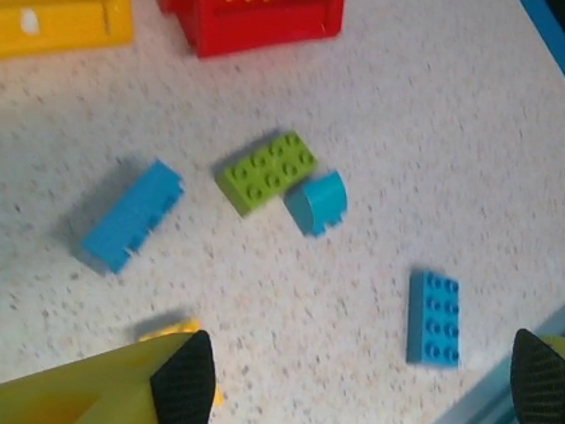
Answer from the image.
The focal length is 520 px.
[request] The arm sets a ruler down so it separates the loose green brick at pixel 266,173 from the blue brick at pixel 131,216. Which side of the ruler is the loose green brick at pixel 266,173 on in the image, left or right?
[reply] right
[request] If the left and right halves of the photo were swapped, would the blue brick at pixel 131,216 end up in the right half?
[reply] yes
